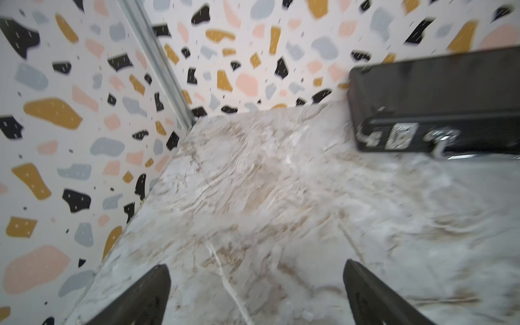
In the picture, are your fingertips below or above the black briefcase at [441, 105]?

In the picture, the fingertips are below the black briefcase at [441, 105].

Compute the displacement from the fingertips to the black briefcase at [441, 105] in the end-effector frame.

The move is 0.255 m to the right, 0.046 m up and 0.198 m forward.

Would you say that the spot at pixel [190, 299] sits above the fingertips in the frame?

No.

